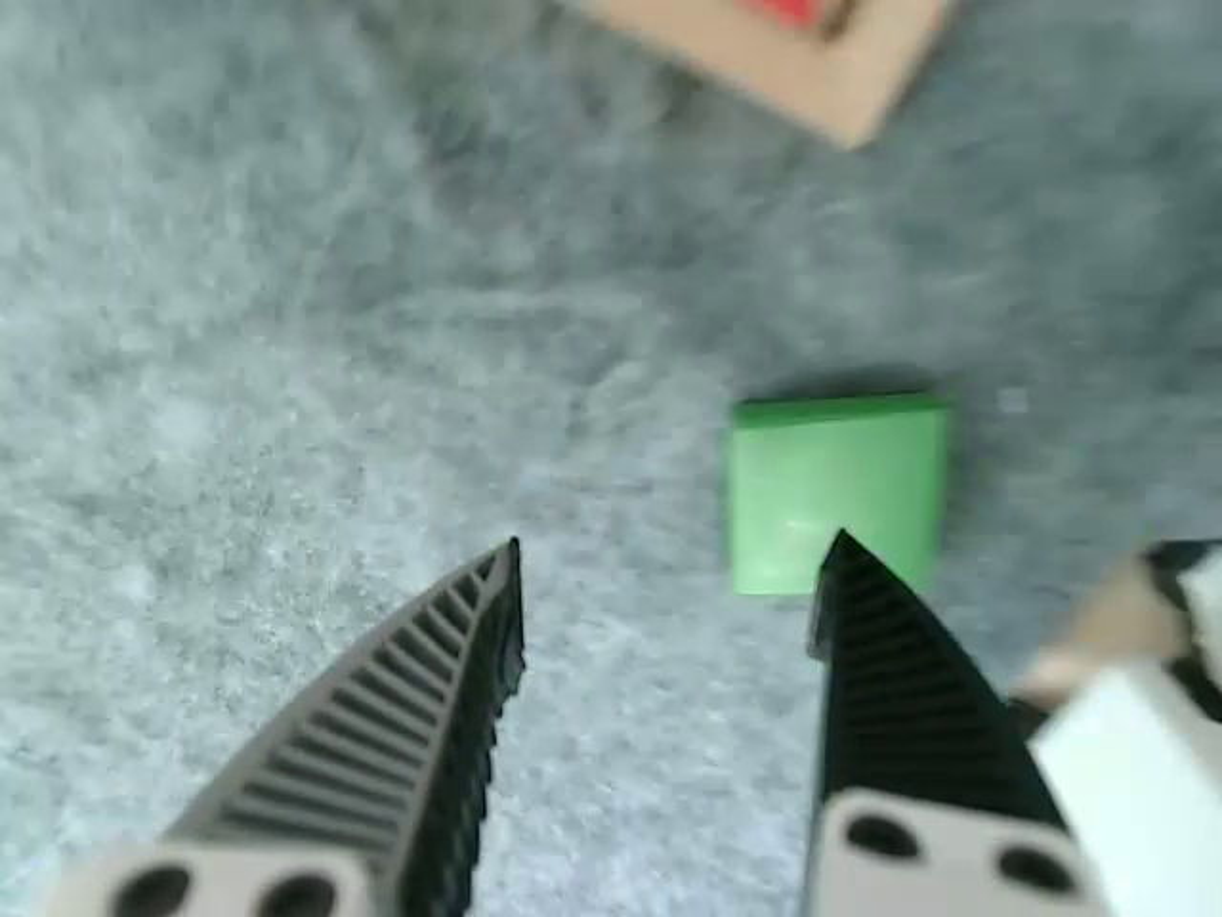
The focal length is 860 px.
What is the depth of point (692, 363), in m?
0.150
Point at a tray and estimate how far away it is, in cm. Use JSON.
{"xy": [802, 58], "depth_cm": 12.0}
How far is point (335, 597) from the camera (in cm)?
17.4
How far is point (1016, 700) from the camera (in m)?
0.176
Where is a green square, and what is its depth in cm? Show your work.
Position in the image: (839, 488)
Opposite edges: (728, 494), (946, 487)
Apparent size = √((946 - 728)² + (494 - 487)²) = 218 px
Real size ≈ 3.8 cm
Depth = focal length · real size / apparent size = 860 · 3.8 / 218 = 15.0 cm
